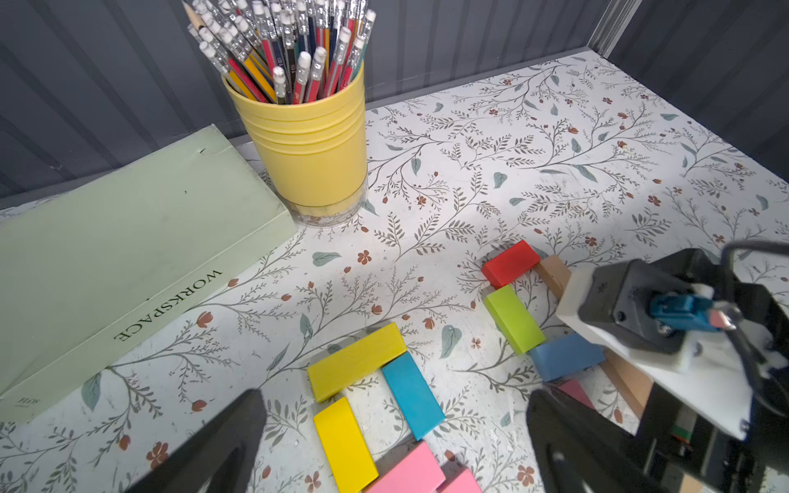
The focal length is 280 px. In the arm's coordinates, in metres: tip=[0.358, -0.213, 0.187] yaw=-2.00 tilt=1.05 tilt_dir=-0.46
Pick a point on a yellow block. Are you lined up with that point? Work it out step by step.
Yellow block: pixel (354, 362)
Where the gripper would land if lowered straight down: (384, 424)
Gap right in the image ≈ -0.028 m
Gap up in the image ≈ 0.046 m
Image right, in the arm's axes = (cos(yaw), sin(yaw)) = (cos(-2.00), sin(-2.00)) = (-0.416, -0.909)
Image up, in the arm's axes = (-sin(yaw), cos(yaw)) = (0.909, -0.416)
Move = gap right × image right + gap up × image up = -0.028 × (-0.416, -0.909) + 0.046 × (0.909, -0.416) = (0.053, 0.006) m
Goal = tip + move = (0.358, -0.213) + (0.053, 0.006) = (0.411, -0.207) m
Distance to move = √(0.053² + 0.006²) = 0.053 m
Lined up (within 0.02 m)? 0.053 ≥ 0.02, so no
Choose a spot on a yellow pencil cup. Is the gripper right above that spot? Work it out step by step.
Yellow pencil cup: pixel (310, 141)
Where the gripper would land if lowered straight down: (384, 424)
Gap right in the image ≈ -0.066 m
Gap up in the image ≈ 0.184 m
Image right, in the arm's axes = (cos(yaw), sin(yaw)) = (cos(-2.00), sin(-2.00)) = (-0.416, -0.909)
Image up, in the arm's axes = (-sin(yaw), cos(yaw)) = (0.909, -0.416)
Move = gap right × image right + gap up × image up = -0.066 × (-0.416, -0.909) + 0.184 × (0.909, -0.416) = (0.195, -0.017) m
Goal = tip + move = (0.358, -0.213) + (0.195, -0.017) = (0.553, -0.230) m
Distance to move = √(0.195² + (-0.017)²) = 0.196 m
Lined up (within 0.02 m)? 0.196 ≥ 0.02, so no
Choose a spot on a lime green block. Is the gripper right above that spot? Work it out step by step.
Lime green block: pixel (519, 327)
Where the gripper would land if lowered straight down: (384, 424)
Gap right in the image ≈ 0.131 m
Gap up in the image ≈ 0.076 m
Image right, in the arm's axes = (cos(yaw), sin(yaw)) = (cos(-2.00), sin(-2.00)) = (-0.416, -0.909)
Image up, in the arm's axes = (-sin(yaw), cos(yaw)) = (0.909, -0.416)
Move = gap right × image right + gap up × image up = 0.131 × (-0.416, -0.909) + 0.076 × (0.909, -0.416) = (0.015, -0.151) m
Goal = tip + move = (0.358, -0.213) + (0.015, -0.151) = (0.373, -0.364) m
Distance to move = √(0.015² + (-0.151)²) = 0.152 m
Lined up (within 0.02 m)? 0.152 ≥ 0.02, so no
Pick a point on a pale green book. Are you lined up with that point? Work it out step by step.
Pale green book: pixel (119, 254)
Where the gripper would land if lowered straight down: (384, 424)
Gap right in the image ≈ -0.259 m
Gap up in the image ≈ 0.132 m
Image right, in the arm's axes = (cos(yaw), sin(yaw)) = (cos(-2.00), sin(-2.00)) = (-0.416, -0.909)
Image up, in the arm's axes = (-sin(yaw), cos(yaw)) = (0.909, -0.416)
Move = gap right × image right + gap up × image up = -0.259 × (-0.416, -0.909) + 0.132 × (0.909, -0.416) = (0.228, 0.181) m
Goal = tip + move = (0.358, -0.213) + (0.228, 0.181) = (0.586, -0.032) m
Distance to move = √(0.228² + 0.181²) = 0.291 m
Lined up (within 0.02 m)? 0.291 ≥ 0.02, so no
